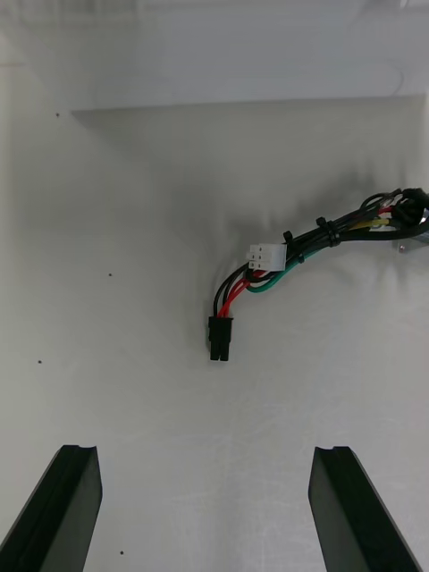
Q1. 0.03 m of clearance, enough for the small black plug seen at <219, 332>? Answer yes or no.
A1. yes

Q2. I need the width of the white connector. Report lengths in meters.
A2. 0.014 m

Q3. how long is the small black plug seen at <219, 332>
Report lengths in meters.
A3. 0.025 m

